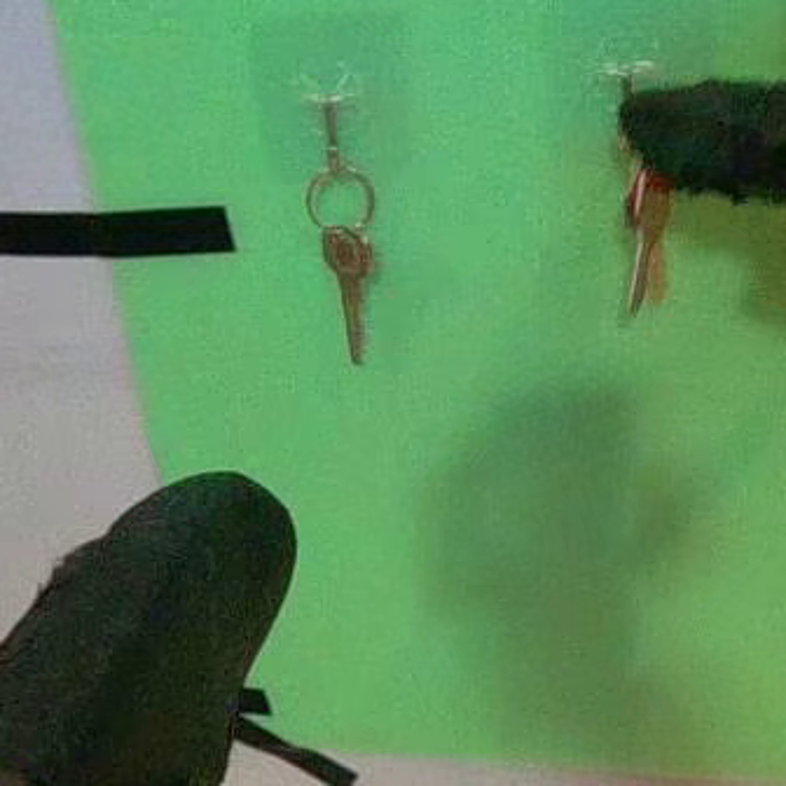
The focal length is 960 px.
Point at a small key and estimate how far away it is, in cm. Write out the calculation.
Location: (342, 244)
Edges: (348, 228), (348, 340)
Size in pixels = 340 − 228 = 112 px
Real size ≈ 4.1 cm
Depth = focal length × real size / size in pixels = 960 × 4.1 / 112 = 35.1 cm
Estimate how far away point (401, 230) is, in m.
0.33
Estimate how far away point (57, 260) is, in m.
0.35
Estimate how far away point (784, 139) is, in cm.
23.8
